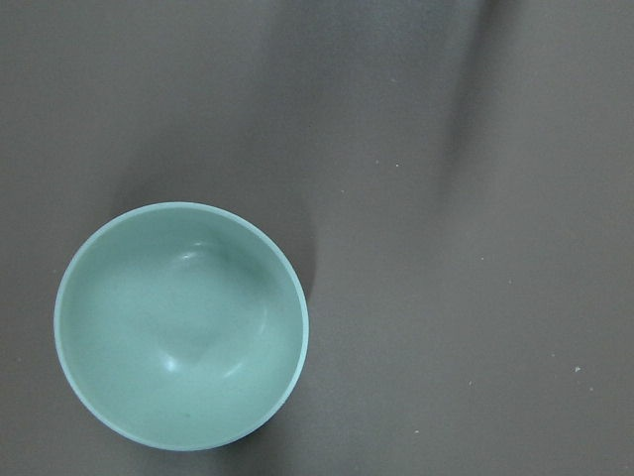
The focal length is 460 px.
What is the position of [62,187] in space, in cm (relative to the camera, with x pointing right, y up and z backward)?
(-16.1, 3.1, -28.9)

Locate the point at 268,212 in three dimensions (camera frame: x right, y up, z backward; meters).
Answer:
(-0.031, 0.015, -0.292)

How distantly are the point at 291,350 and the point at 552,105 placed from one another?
0.726ft

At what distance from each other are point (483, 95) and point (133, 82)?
0.219 meters

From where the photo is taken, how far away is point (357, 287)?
0.298m

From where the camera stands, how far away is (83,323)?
0.255m

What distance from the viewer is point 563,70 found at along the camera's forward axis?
28.7 cm

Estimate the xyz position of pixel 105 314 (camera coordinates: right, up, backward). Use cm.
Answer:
(-12.5, -4.6, -26.9)

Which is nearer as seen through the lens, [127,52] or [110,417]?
[110,417]

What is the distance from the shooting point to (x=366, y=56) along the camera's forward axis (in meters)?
0.285

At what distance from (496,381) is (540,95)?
187 mm

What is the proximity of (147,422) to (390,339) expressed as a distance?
0.508 feet

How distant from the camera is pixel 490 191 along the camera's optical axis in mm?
294

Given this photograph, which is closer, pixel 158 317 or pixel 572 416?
pixel 158 317

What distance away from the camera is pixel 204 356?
29.3cm

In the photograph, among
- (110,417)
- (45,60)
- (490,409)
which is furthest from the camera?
(490,409)

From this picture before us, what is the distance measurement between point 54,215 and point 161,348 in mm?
108

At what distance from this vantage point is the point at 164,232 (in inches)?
10.36

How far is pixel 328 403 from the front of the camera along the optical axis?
11.98 inches

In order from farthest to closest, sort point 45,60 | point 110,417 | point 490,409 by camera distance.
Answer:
point 490,409
point 45,60
point 110,417

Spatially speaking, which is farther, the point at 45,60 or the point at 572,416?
the point at 572,416

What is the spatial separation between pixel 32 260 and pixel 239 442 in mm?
179

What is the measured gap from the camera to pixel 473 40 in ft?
0.935
